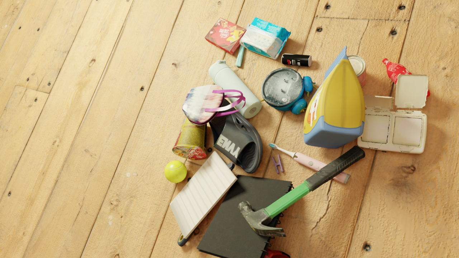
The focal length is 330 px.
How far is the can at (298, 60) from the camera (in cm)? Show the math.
Opposite edges: (281, 58), (311, 61)
Actual size parallel to the image plane ~ 8.6 cm
Size in pixels = sqrt((311 - 281)**2 + (61 - 58)**2) = 30 px
Depth = focal length * actual size / size in pixels = 330 * 8.6 / 30 = 94.6 cm
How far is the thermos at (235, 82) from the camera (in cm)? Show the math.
Opposite edges: (212, 63), (256, 114)
Actual size parallel to the image plane ~ 19.9 cm
Size in pixels = sqrt((256 - 212)**2 + (114 - 63)**2) = 67 px
Depth = focal length * actual size / size in pixels = 330 * 19.9 / 67 = 98.0 cm
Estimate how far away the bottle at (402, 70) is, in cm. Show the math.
Opposite edges: (384, 58), (427, 97)
Actual size parallel to the image plane ~ 14.0 cm
Size in pixels = sqrt((427 - 384)**2 + (97 - 58)**2) = 58 px
Depth = focal length * actual size / size in pixels = 330 * 14.0 / 58 = 79.7 cm
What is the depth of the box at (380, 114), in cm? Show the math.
Opposite edges: (399, 74), (399, 152)
Actual size parallel to the image plane ~ 17.6 cm
Size in pixels = 152 - 74 = 78 px
Depth = focal length * actual size / size in pixels = 330 * 17.6 / 78 = 74.5 cm
